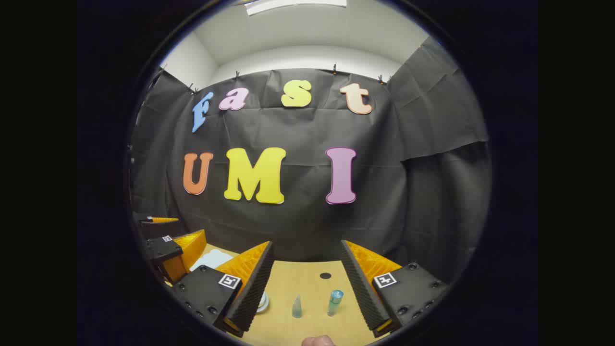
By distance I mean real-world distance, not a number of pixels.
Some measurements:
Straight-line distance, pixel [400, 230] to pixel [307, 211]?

Roughly 25.5 in.

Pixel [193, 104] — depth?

It's roughly 32.2 in from the lens.

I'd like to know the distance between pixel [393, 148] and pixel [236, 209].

My estimate is 41.5 in.

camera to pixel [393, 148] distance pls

Approximately 34.2 in.

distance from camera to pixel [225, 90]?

The camera is 32.2 in from pixel [225, 90].

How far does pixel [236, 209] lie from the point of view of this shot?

Close to 33.3 in.

